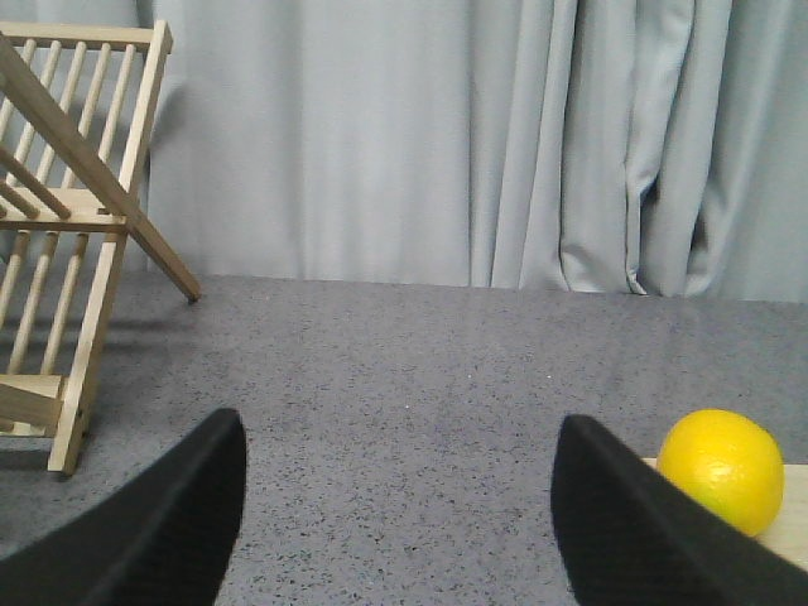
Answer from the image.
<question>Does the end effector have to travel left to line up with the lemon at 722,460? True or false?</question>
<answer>False</answer>
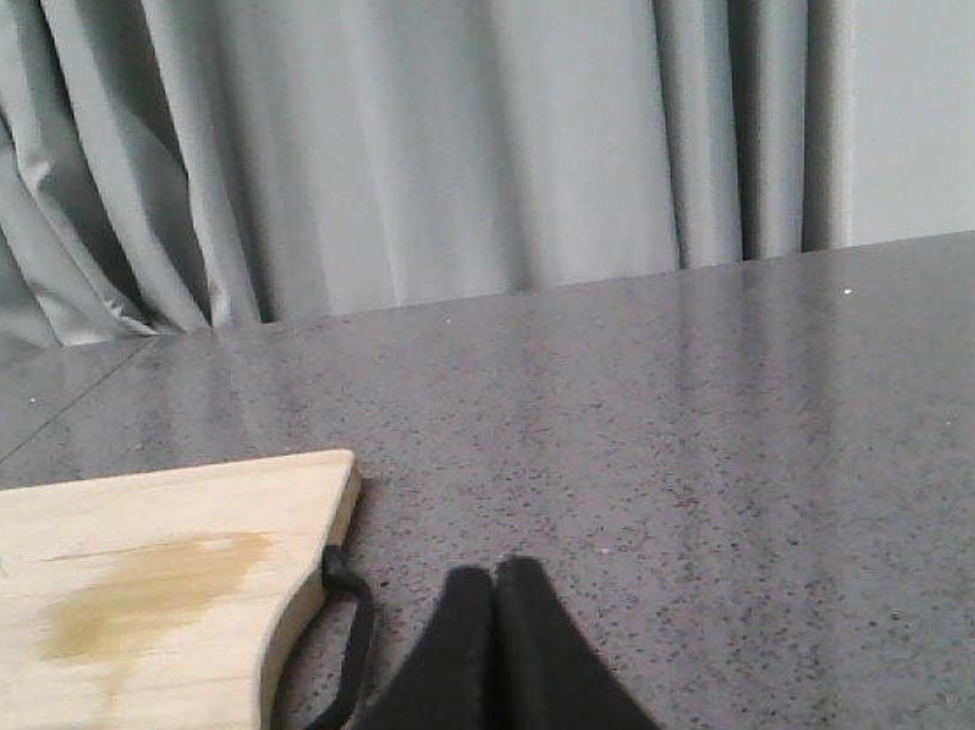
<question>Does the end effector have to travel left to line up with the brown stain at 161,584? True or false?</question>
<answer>True</answer>
